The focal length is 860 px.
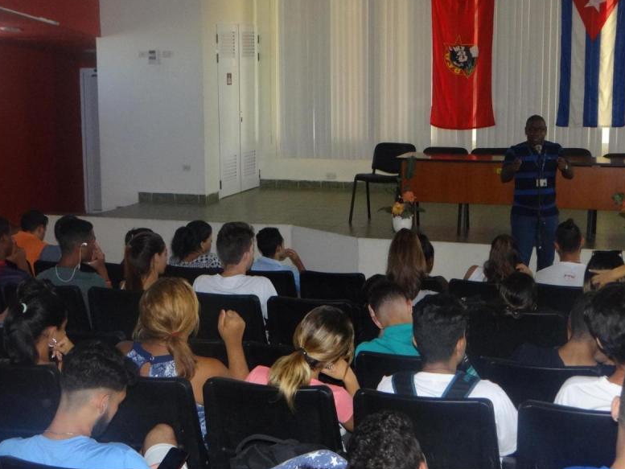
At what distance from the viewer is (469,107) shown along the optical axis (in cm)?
1122

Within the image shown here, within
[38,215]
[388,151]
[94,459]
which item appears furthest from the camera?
[388,151]

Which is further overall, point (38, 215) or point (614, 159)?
point (614, 159)

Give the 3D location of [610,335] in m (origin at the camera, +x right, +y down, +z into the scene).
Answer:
(0.98, 0.33, 2.83)

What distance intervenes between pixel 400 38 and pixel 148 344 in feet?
29.3

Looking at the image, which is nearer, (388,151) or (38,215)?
(38,215)

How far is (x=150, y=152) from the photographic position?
10958mm

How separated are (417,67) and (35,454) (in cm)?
986

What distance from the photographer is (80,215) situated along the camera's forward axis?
937 cm

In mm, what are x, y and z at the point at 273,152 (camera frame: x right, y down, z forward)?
(-557, -1183, 12433)

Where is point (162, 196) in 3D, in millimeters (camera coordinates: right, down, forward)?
(-1909, -482, 11004)

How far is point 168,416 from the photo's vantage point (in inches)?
121

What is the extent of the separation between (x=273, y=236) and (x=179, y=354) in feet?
8.70

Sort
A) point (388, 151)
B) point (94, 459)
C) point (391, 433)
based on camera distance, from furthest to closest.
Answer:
point (388, 151) → point (94, 459) → point (391, 433)

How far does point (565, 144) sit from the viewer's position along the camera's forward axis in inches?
440

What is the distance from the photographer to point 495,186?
27.7 feet

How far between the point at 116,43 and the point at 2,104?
1634 millimetres

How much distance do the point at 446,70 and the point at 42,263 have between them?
269 inches

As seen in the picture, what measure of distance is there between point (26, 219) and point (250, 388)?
4.48 metres

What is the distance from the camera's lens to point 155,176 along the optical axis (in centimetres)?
1098

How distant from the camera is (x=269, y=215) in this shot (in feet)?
32.3

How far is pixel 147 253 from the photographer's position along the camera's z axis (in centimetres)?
490

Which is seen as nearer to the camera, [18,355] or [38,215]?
[18,355]
